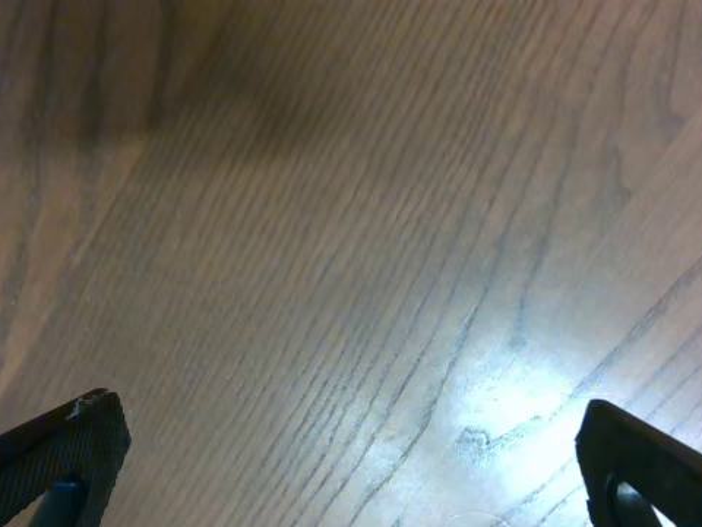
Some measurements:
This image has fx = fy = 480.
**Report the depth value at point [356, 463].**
approximately 21.9 cm

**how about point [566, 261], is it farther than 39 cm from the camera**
no

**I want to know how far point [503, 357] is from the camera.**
approximately 21.3 cm

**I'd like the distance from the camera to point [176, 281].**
approximately 19.8 cm

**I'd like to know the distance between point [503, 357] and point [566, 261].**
approximately 5.0 cm

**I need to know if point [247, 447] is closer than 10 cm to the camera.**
no

